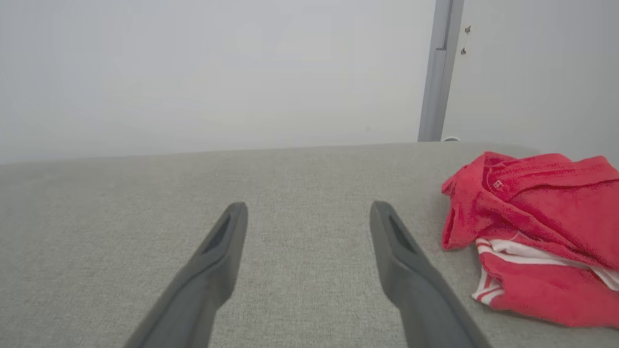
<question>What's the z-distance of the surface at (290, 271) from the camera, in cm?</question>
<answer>24.7 cm</answer>
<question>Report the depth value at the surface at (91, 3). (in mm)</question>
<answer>479 mm</answer>
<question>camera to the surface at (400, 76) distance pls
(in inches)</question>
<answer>22.8 in</answer>
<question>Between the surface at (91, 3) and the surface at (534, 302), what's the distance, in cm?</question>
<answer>69.3 cm</answer>
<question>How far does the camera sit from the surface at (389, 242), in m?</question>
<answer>0.086 m</answer>
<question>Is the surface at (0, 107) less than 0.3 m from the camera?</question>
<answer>no</answer>
